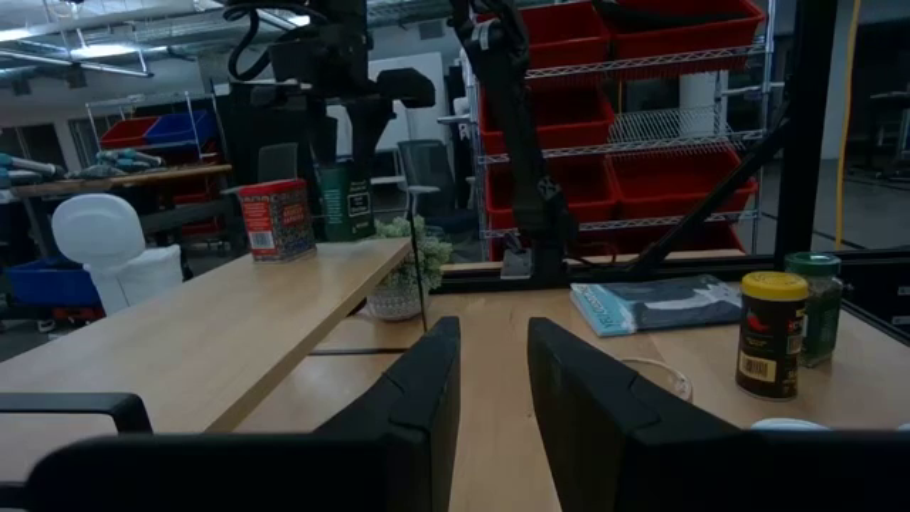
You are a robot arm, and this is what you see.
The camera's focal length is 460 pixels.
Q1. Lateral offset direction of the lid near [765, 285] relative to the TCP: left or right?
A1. right

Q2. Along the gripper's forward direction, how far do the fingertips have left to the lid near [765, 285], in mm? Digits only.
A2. 265

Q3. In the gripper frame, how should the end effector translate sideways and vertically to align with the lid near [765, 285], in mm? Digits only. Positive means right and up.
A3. 252, -97

